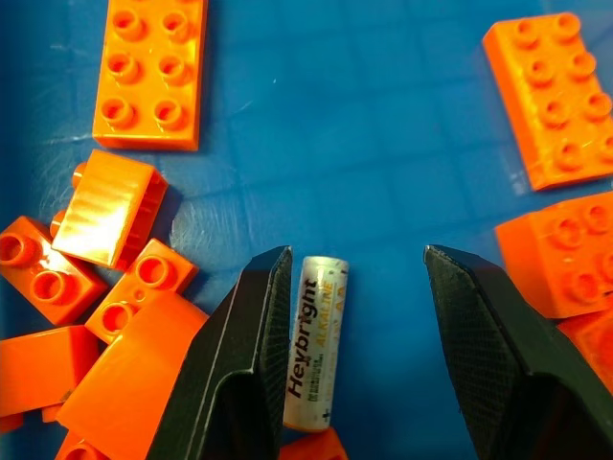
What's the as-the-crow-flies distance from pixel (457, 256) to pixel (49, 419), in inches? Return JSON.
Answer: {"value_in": 4.3}
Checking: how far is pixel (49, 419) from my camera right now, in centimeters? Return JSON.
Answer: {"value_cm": 9.3}
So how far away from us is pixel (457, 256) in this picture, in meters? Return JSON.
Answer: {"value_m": 0.091}
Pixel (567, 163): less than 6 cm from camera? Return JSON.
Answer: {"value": false}
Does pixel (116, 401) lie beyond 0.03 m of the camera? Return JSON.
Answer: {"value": true}
